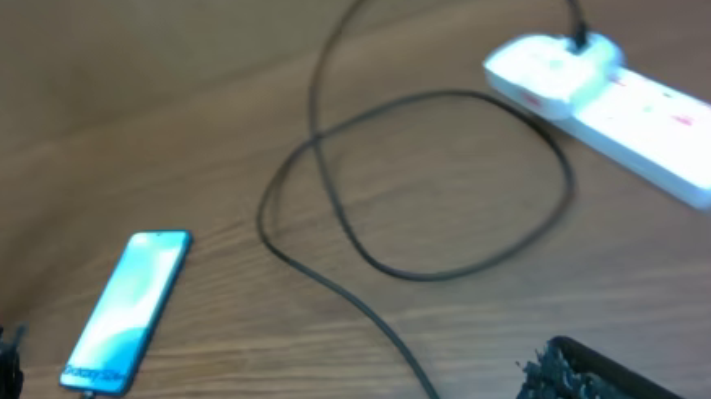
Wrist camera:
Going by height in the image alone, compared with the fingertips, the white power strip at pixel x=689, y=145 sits higher.
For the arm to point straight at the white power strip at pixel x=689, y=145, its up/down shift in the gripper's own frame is 5.6 cm down.
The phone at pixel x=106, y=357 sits 44.1 cm from the camera.
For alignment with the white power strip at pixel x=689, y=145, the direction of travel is right.
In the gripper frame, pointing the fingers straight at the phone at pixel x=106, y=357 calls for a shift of 15.1 cm to the left and 25.6 cm down.
